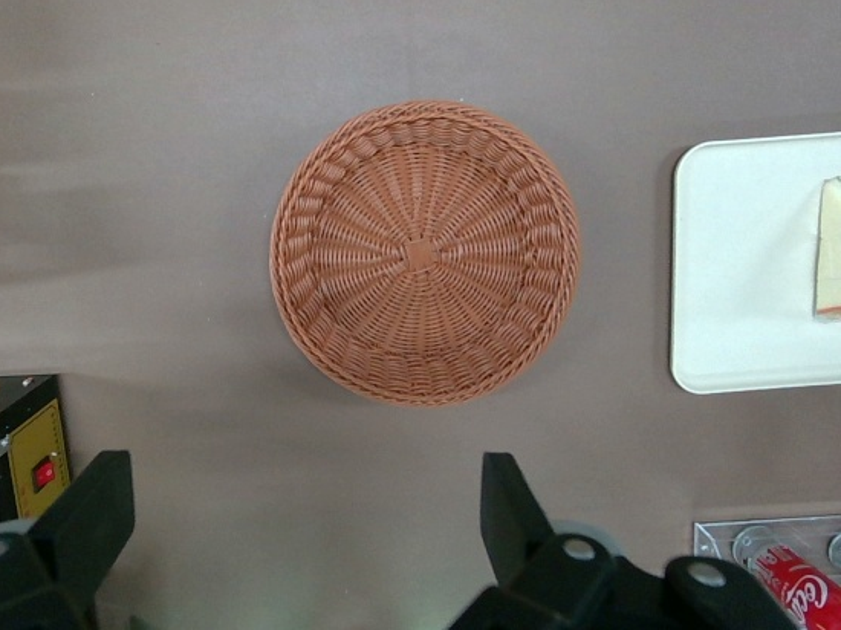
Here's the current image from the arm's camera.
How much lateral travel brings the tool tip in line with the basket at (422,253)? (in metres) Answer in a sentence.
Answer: The left/right gap between the gripper fingers and the basket measures 0.082 m to the right.
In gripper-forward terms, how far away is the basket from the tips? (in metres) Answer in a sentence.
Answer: Along the tool axis, the basket sits beyond the tool tip by 0.441 m.
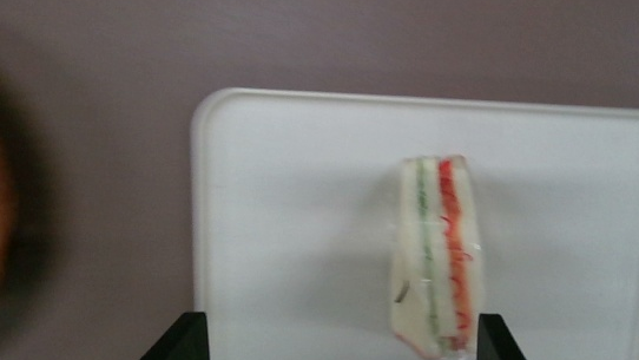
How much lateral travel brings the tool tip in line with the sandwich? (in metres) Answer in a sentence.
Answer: The left/right gap between the gripper fingers and the sandwich measures 0.047 m to the right.
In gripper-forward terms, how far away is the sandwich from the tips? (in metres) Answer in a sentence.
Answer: Along the tool axis, the sandwich sits beyond the tool tip by 0.130 m.
